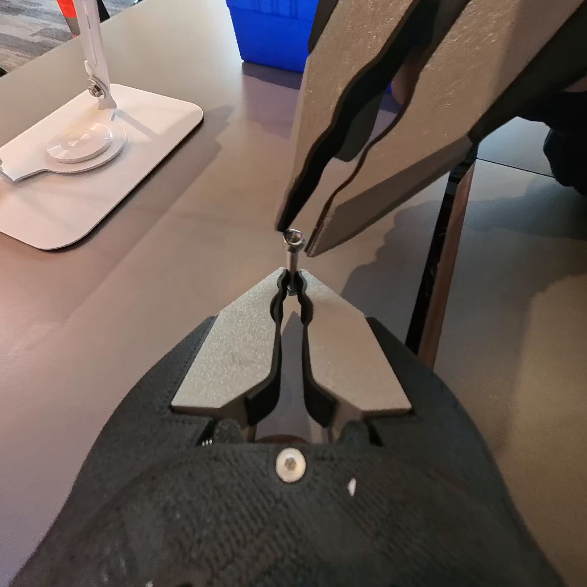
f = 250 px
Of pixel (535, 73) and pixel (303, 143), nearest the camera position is pixel (535, 73).
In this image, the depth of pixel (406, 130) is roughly eight centimetres.
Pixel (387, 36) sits eight centimetres from the camera.
